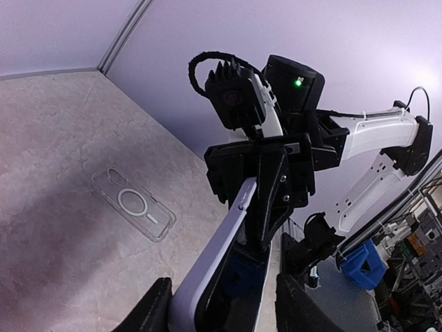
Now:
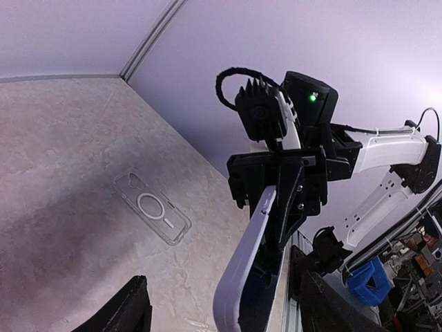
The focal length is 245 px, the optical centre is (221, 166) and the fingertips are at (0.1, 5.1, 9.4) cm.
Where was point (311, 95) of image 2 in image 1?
[296, 80]
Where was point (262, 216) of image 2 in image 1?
[238, 212]
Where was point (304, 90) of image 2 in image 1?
[289, 75]
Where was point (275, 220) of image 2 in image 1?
[257, 215]
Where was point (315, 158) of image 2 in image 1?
[299, 144]
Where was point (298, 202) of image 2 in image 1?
[283, 193]
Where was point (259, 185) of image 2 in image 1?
[237, 178]
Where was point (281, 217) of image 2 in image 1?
[263, 212]
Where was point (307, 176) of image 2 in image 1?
[291, 165]
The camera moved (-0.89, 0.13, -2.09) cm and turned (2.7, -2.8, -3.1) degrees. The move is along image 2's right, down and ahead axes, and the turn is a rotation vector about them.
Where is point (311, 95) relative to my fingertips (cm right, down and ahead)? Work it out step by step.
Same point in image 1: (296, 80)
Lens distortion: too large to triangulate
Depth by eye: about 26.7 cm
Right of the camera: about 10.5 cm
Down from the camera: about -8.3 cm
Offset = (right, down, depth) - fingertips = (10.5, -8.3, 26.7) - (0.1, 5.1, 9.4) = (10.4, -13.4, 17.3) cm
Between the fingers? no
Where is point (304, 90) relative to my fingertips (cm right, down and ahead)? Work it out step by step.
Same point in image 1: (289, 75)
Lens distortion: too large to triangulate
Depth by eye: about 26.5 cm
Right of the camera: about 9.7 cm
Down from the camera: about -8.8 cm
Offset = (right, down, depth) - fingertips = (9.7, -8.8, 26.5) - (0.1, 5.1, 9.4) = (9.6, -13.9, 17.1) cm
Between the fingers? no
